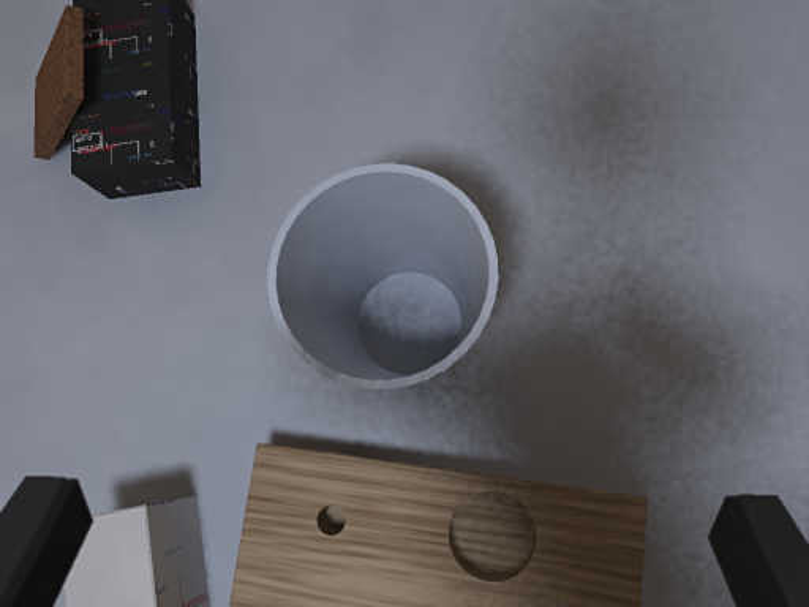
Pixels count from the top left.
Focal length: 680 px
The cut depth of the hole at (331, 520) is 2 cm.
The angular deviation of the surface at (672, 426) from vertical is 90 deg.
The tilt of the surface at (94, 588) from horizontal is 0 deg.
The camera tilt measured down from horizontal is 76 deg.
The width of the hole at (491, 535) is 4 cm.
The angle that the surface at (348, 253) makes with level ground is 83 deg.
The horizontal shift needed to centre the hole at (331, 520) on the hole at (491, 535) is 7 cm.
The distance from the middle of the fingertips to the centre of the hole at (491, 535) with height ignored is 3 cm.
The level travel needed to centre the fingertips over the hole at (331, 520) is 6 cm.
